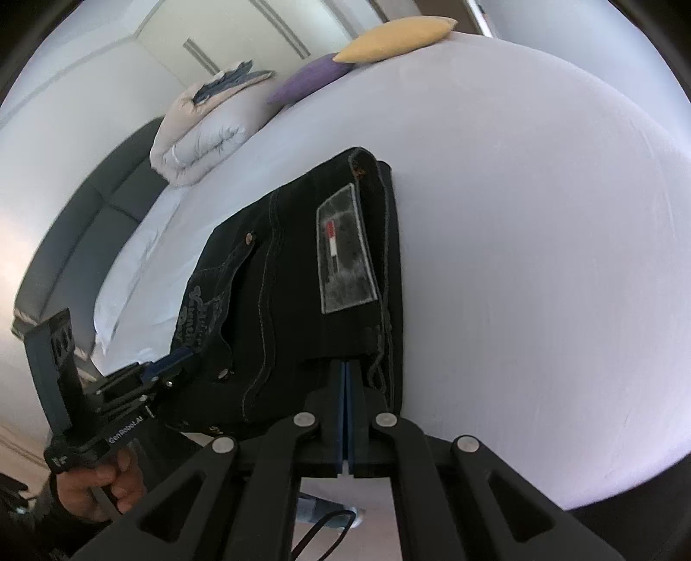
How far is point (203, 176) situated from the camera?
3.699 feet

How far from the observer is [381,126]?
0.31 metres

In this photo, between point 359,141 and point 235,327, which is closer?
point 235,327

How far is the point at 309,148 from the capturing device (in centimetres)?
42.1

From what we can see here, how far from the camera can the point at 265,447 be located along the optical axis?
0.207ft

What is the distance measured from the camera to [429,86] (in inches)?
12.37

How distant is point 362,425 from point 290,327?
10.0 centimetres

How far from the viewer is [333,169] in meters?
0.18

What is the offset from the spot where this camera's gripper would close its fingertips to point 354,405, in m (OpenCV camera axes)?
(0.002, 0.001, -0.045)

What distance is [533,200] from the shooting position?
0.403ft

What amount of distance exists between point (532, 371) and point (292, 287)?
15.0cm

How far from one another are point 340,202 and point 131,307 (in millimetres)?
873

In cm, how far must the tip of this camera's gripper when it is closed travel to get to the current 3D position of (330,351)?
1.4

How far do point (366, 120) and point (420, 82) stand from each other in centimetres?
14.5

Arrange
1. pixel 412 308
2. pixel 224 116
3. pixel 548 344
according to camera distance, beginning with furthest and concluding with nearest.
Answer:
pixel 224 116 > pixel 412 308 > pixel 548 344

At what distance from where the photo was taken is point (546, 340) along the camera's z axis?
3.48 inches

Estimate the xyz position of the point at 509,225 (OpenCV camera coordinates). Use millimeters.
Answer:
(94, -40, 127)

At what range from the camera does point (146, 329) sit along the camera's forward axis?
0.45 meters

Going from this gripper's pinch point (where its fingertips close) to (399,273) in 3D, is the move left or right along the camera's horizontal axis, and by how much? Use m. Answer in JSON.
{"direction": "right", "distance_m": 0.031}

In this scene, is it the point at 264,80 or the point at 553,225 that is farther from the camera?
the point at 264,80

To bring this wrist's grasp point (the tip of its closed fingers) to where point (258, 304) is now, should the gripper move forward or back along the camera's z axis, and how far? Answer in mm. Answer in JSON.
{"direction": "forward", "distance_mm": 65}

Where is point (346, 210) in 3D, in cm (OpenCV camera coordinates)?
(0.1, -5.5, 16.4)

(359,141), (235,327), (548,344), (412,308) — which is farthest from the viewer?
(359,141)

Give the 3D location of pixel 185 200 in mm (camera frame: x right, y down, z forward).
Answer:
(-769, -467, 1051)

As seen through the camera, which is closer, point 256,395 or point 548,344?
point 548,344

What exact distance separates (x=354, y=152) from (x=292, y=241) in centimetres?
8.5

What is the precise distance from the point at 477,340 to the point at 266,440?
9.6 cm
